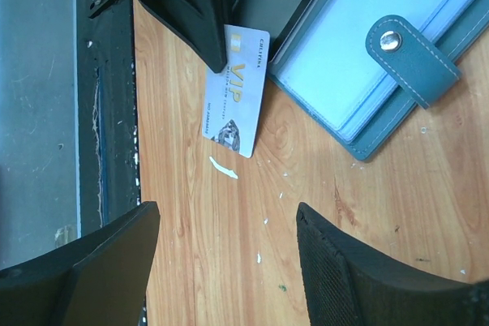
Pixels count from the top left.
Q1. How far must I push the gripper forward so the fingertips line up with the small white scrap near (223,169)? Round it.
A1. 9 centimetres

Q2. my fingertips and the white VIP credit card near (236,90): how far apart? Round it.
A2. 12 centimetres

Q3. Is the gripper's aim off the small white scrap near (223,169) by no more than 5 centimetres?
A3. no

